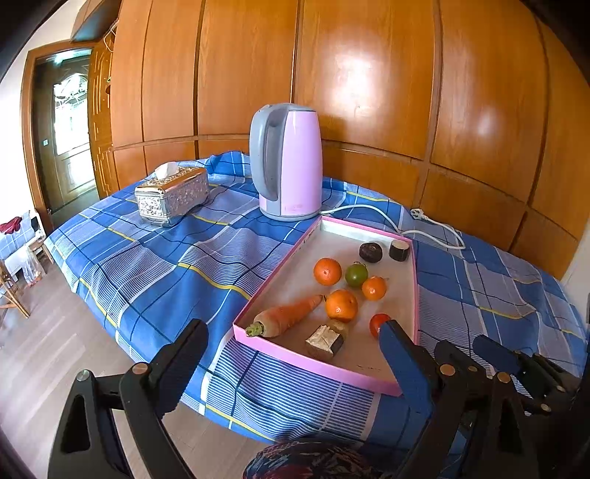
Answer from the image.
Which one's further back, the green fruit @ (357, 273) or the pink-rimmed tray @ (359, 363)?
the green fruit
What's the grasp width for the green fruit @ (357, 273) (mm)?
approximately 32 millimeters
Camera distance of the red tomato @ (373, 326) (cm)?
approximately 23.9 centimeters
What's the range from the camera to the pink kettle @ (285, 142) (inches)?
approximately 15.2 inches
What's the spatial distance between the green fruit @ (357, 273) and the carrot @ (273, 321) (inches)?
approximately 5.8 inches
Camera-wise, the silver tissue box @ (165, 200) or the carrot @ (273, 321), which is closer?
the carrot
